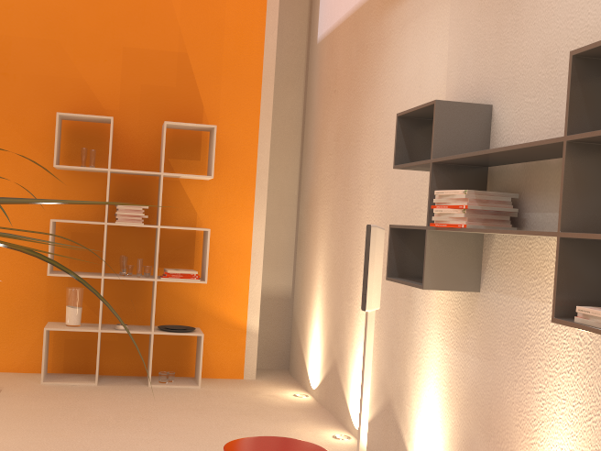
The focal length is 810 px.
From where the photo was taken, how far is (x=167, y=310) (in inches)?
255

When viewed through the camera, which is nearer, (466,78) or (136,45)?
(466,78)

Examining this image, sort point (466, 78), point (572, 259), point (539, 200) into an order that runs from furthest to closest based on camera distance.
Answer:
point (466, 78) > point (539, 200) > point (572, 259)

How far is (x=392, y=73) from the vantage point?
15.7 feet

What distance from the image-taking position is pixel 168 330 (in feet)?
20.0

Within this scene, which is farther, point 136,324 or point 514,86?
point 136,324

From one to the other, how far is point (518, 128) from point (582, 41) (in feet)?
1.61

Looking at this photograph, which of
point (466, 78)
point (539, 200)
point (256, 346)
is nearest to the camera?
point (539, 200)

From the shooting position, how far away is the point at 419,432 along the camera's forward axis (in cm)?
402

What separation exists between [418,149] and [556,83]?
1.01m

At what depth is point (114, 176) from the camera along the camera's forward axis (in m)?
6.36

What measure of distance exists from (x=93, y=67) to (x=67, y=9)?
485 millimetres

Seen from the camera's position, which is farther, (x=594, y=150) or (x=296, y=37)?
(x=296, y=37)

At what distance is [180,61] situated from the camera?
21.2 ft

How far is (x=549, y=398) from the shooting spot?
113 inches

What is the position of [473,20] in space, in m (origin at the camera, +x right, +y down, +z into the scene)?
(0.77, -0.92, 3.70)

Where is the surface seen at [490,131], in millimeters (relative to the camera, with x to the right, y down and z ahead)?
(796, -393, 3454)

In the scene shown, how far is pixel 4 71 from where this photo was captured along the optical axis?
6.17 meters

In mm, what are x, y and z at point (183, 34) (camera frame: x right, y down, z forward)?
(-933, -1524, 6465)

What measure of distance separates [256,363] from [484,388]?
13.1 feet

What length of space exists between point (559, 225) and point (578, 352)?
546 millimetres

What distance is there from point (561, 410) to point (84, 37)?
4.83 meters

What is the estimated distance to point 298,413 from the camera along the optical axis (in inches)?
218
